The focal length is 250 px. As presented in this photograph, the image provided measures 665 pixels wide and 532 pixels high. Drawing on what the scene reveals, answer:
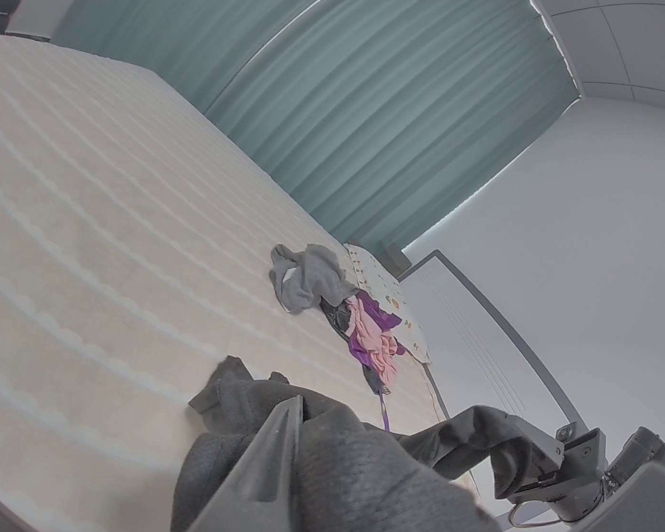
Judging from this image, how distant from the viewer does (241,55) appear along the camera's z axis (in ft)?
3.923

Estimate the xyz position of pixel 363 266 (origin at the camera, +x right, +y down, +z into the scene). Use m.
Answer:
(0.161, 0.004, 1.306)

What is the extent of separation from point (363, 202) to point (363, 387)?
4.690ft

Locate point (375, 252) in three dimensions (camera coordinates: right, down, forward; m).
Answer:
(0.341, -0.112, 1.986)

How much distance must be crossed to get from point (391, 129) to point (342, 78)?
455 millimetres

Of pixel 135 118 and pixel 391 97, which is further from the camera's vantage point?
pixel 391 97

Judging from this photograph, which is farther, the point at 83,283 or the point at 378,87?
the point at 378,87

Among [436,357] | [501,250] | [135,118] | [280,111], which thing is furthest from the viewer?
[280,111]

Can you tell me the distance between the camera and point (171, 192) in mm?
436

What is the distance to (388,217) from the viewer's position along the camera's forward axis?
1.846 meters

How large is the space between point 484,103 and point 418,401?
6.361ft

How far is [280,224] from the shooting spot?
862 millimetres

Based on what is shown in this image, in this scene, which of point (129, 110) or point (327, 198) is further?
point (327, 198)

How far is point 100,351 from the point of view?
170 mm

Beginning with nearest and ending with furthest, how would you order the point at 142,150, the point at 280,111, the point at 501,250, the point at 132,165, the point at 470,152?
the point at 132,165
the point at 142,150
the point at 501,250
the point at 280,111
the point at 470,152

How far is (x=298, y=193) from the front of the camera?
66.13 inches

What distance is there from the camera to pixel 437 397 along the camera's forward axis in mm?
959

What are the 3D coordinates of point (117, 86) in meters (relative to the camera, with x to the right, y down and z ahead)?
(-0.659, -0.584, 0.508)

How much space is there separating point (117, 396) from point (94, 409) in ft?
0.084

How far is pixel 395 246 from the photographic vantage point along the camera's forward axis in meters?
1.943

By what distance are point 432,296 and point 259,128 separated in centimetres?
148.3

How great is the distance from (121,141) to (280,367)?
1.854 feet

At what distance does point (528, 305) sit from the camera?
0.955 meters
